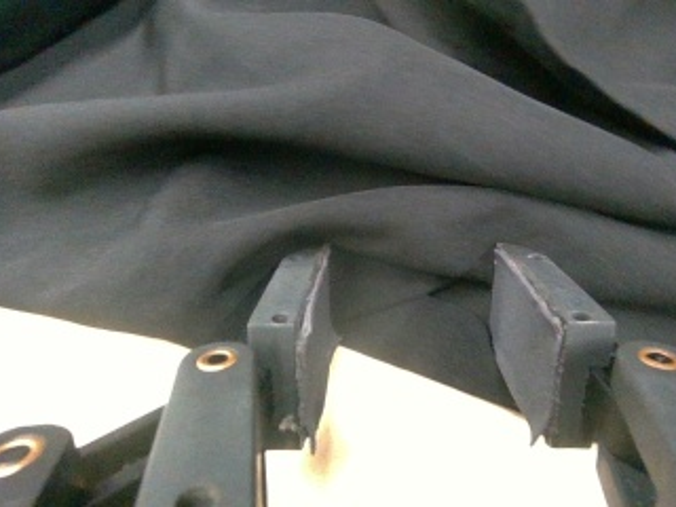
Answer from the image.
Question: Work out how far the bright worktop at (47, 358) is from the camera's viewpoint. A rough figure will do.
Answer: Close to 10cm.

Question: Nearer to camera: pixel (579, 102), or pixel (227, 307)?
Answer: Pixel (227, 307) is closer to the camera.

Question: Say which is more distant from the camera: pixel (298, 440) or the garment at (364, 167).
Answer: I'd go with the garment at (364, 167).

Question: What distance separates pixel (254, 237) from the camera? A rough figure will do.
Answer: Roughly 10cm from the viewpoint.

